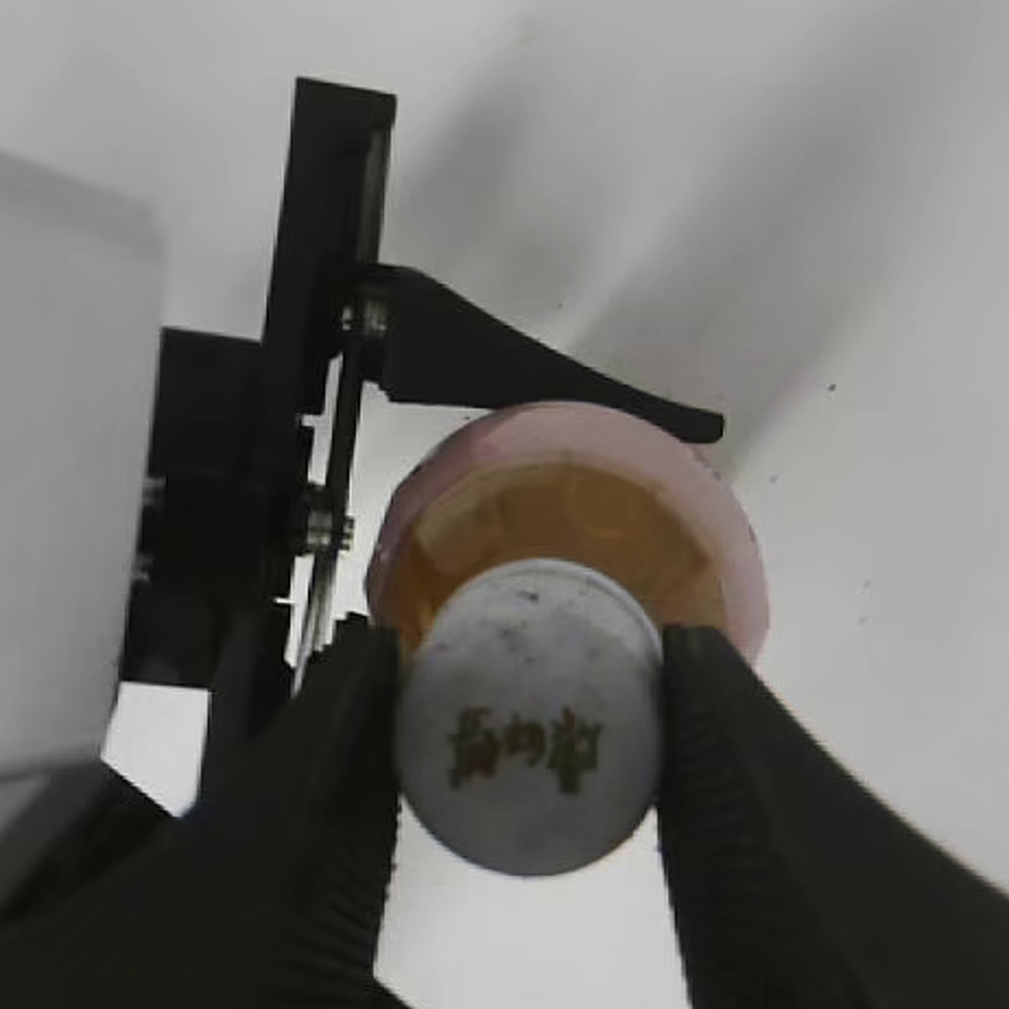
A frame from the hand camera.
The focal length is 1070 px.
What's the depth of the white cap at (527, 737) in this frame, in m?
0.094
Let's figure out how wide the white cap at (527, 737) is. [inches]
0.9
